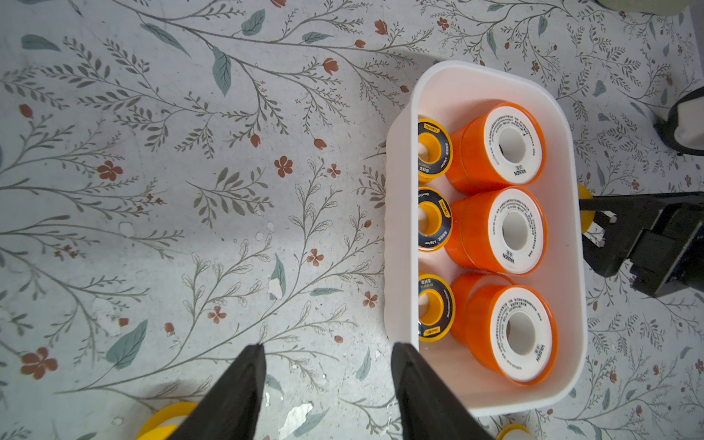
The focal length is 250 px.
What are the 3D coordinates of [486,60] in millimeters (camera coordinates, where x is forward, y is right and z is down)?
(286, 176, -172)

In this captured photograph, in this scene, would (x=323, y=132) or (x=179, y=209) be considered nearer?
(x=179, y=209)

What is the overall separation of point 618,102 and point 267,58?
467mm

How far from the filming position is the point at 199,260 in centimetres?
19.2

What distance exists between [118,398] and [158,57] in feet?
0.789

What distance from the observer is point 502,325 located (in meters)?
0.201

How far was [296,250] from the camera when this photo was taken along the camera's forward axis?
8.35 inches

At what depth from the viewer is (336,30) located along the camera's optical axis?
24.0 cm

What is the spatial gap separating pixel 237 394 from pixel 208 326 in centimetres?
14.1

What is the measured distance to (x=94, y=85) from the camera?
0.185 metres

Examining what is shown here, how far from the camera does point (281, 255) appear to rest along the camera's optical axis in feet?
0.684

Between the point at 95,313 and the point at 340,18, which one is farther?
the point at 340,18

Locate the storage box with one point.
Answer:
(400, 248)

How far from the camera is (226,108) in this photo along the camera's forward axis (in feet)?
0.682

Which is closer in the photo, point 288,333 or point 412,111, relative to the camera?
point 412,111

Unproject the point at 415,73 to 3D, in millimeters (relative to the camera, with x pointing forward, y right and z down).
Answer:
(259, 84, -142)

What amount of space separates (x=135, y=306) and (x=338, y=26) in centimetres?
28.5

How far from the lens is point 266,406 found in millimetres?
193
